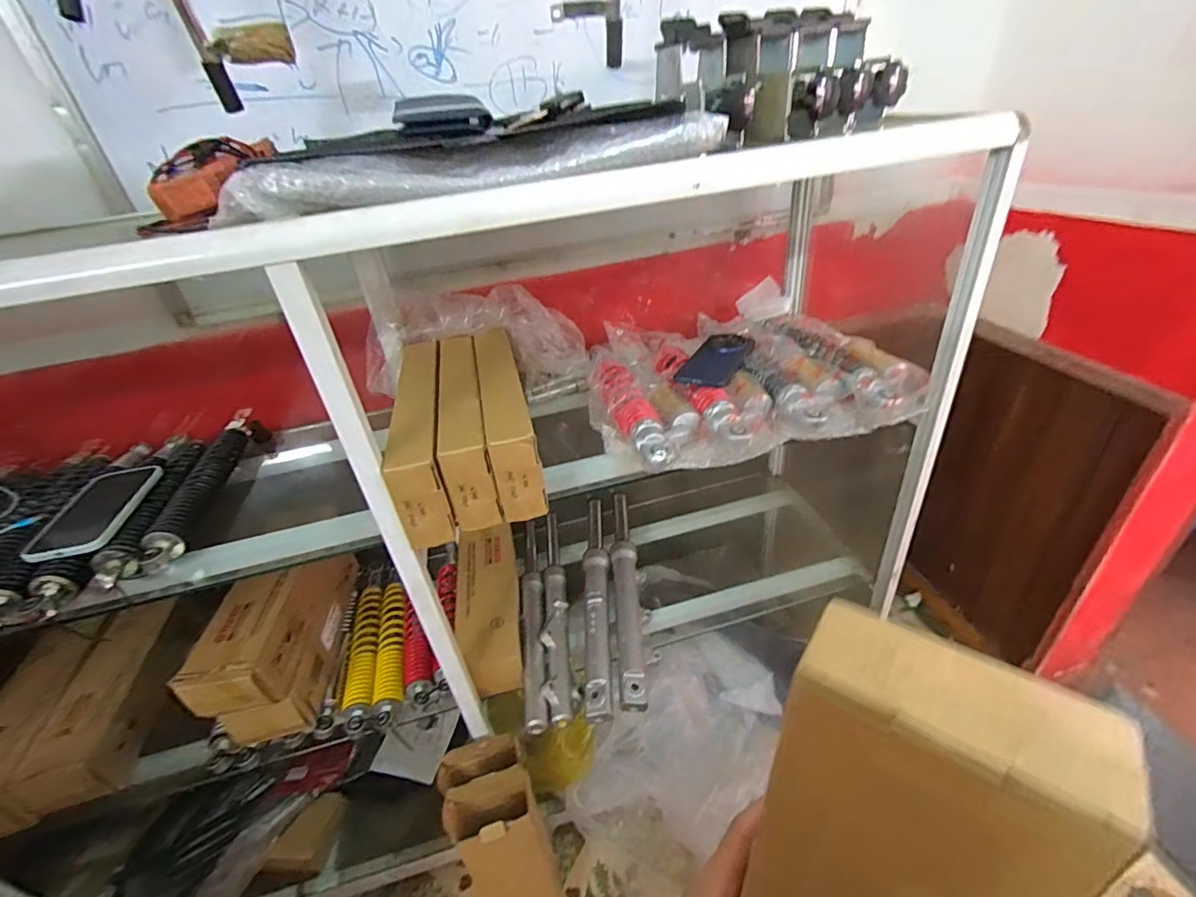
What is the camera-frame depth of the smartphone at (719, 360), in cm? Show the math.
Edge pixels: (673, 380), (754, 341)
True size across the view ≈ 13.8 cm
Apparent size = √((754 − 673)² + (380 − 341)²) = 90 px
Focal length ≈ 510 px
Distance from the camera = focal length × true size ÷ apparent size = 510 × 13.8 ÷ 90 = 78.2 cm
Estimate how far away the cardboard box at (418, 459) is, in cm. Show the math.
Edge pixels: (403, 347), (423, 551)
True size across the view ≈ 28.6 cm
Apparent size = √((423 − 403)² + (551 − 347)²) = 205 px
Distance from the camera = focal length × true size ÷ apparent size = 510 × 28.6 ÷ 205 = 71.2 cm
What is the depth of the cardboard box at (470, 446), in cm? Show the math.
Edge pixels: (445, 338), (478, 530)
True size across the view ≈ 27.6 cm
Apparent size = √((478 − 445)² + (530 − 338)²) = 195 px
Distance from the camera = focal length × true size ÷ apparent size = 510 × 27.6 ÷ 195 = 72.2 cm
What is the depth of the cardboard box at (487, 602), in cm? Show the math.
Edge pixels: (484, 530), (488, 697)
True size across the view ≈ 30.1 cm
Apparent size = √((488 − 484)² + (697 − 530)²) = 167 px
Distance from the camera = focal length × true size ÷ apparent size = 510 × 30.1 ÷ 167 = 91.9 cm
